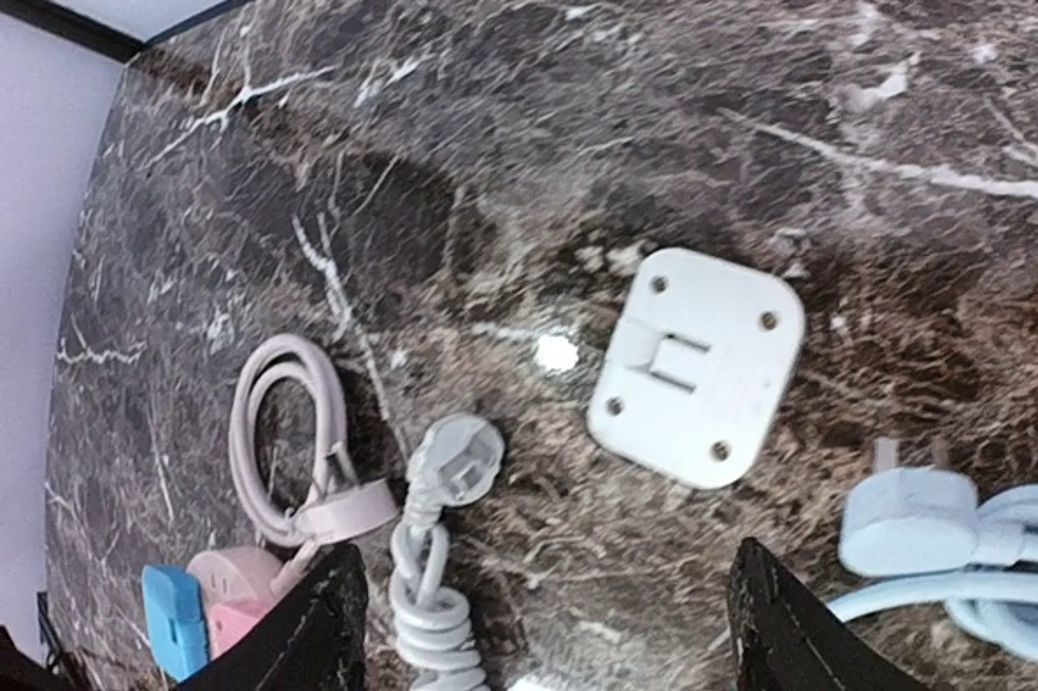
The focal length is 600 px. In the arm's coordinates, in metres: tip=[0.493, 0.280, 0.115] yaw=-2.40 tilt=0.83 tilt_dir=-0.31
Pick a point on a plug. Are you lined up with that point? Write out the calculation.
Plug: at (909, 520)
Where the gripper would land if it went straight down: (697, 501)
Offset right in the image ≈ 0.064 m
Offset up in the image ≈ -0.001 m
Image right, in the arm's axes = (cos(yaw), sin(yaw)) = (cos(-2.40), sin(-2.40)) = (-0.737, -0.675)
Image up, in the arm's axes = (-sin(yaw), cos(yaw)) = (0.675, -0.737)
Move = offset right × image right + offset up × image up = 0.064 × (-0.737, -0.675) + (-0.001) × (0.675, -0.737) = (-0.048, -0.042) m
Goal = tip + move = (0.493, 0.280) + (-0.048, -0.042) = (0.445, 0.238) m
Distance to move = √((-0.048)² + (-0.042)²) = 0.064 m
Lined up (within 0.02 m)? 0.064 ≥ 0.02, so no
